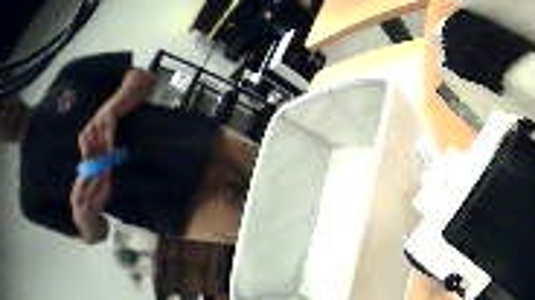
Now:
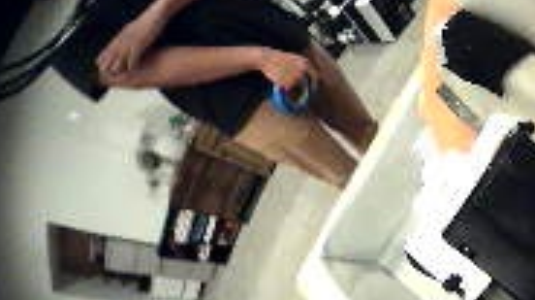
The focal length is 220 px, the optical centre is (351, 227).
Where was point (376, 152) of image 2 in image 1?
[247, 212]
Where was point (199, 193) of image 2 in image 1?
[180, 277]
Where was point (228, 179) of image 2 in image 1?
[203, 257]
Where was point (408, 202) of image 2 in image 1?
[302, 237]
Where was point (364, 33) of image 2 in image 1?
[287, 89]
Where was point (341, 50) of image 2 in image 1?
[272, 111]
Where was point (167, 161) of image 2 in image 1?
[143, 254]
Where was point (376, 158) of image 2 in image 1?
[248, 216]
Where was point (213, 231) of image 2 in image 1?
out of view
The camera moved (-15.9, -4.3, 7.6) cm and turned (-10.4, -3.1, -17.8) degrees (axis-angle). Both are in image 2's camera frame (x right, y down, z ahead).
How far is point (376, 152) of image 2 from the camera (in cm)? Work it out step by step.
Match in image 1: (247, 212)
Lens distortion: too large to triangulate
Estimated depth: about 26.3 cm
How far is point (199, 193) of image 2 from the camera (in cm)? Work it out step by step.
Match in image 1: (180, 277)
Lens distortion: too large to triangulate
Estimated depth: about 180.6 cm
